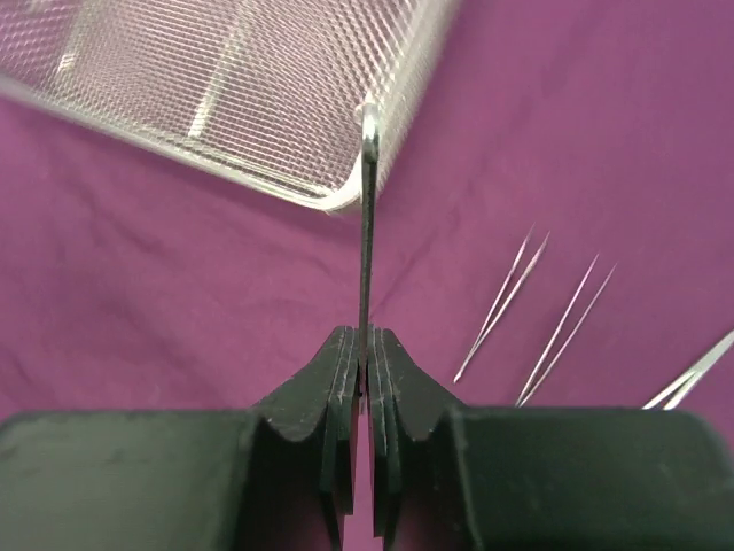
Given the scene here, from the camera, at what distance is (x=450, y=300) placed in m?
0.304

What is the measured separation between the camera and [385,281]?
12.43 inches

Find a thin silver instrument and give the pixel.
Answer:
(367, 217)

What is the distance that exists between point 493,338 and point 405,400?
8.93 inches

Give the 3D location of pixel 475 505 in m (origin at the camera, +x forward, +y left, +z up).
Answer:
(0.030, -0.007, -0.015)

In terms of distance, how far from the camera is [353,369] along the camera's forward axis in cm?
10.9

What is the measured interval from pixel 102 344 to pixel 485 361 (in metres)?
0.300

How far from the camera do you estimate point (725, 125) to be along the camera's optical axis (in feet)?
0.908

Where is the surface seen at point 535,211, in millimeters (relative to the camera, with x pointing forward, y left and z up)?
(298, -113, 41)

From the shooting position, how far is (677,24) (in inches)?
11.38

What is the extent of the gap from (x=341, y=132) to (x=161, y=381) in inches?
9.24

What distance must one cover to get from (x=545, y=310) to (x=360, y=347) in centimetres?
20.7

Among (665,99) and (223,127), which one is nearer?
(665,99)

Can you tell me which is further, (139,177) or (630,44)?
(139,177)

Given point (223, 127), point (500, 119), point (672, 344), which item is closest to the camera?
point (672, 344)

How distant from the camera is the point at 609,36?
11.73 inches

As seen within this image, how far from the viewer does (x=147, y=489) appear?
0.096ft

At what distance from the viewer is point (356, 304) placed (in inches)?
12.57
